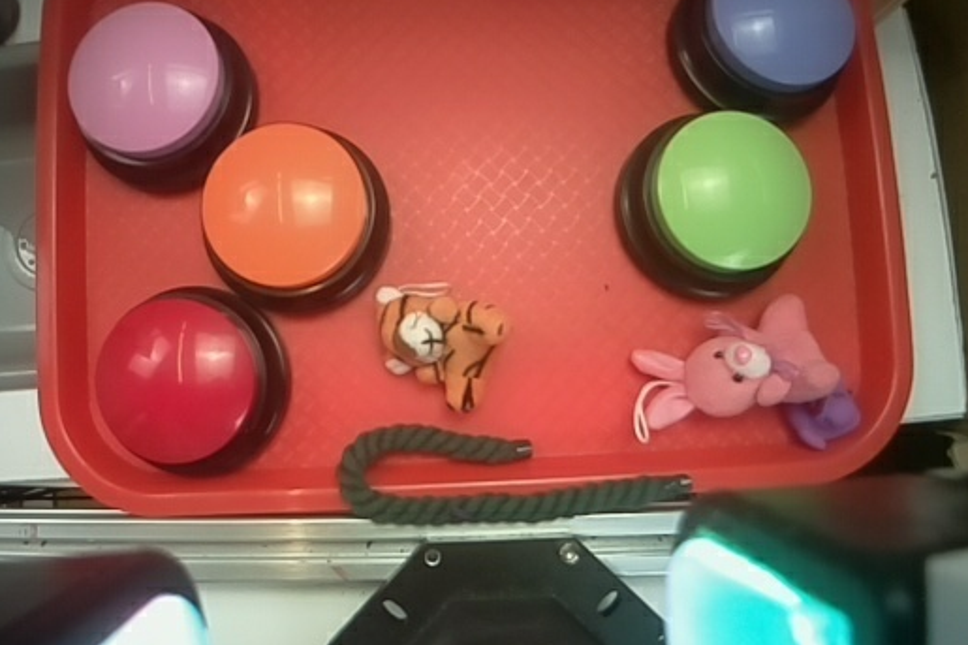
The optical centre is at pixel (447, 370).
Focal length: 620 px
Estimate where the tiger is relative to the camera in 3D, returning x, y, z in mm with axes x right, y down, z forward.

(-2, -13, 265)

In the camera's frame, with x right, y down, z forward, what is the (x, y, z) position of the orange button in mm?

(-68, -69, 259)

